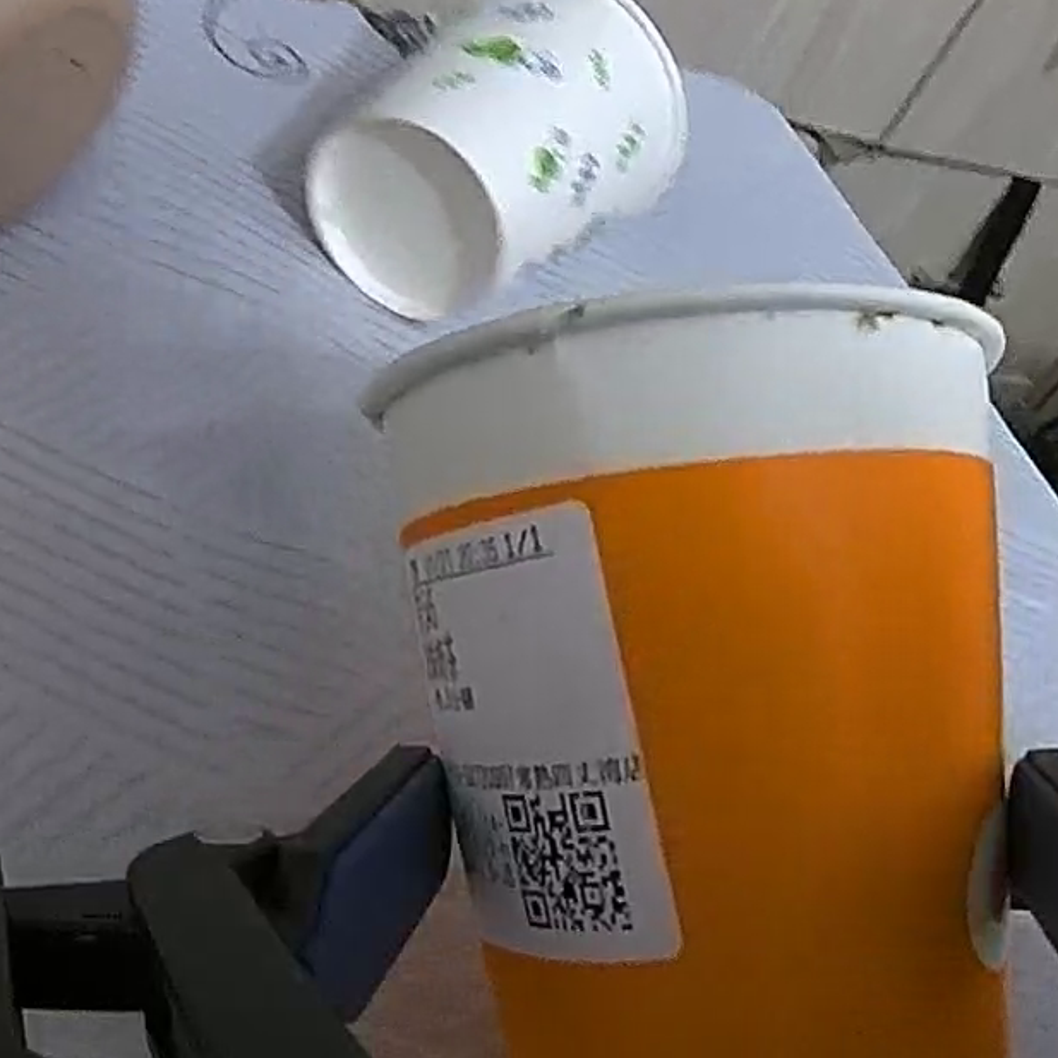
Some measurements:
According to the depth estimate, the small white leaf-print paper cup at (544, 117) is 276 millimeters from the camera.
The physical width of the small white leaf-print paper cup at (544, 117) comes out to 57 millimeters.
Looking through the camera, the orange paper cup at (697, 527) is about 120 millimeters away.
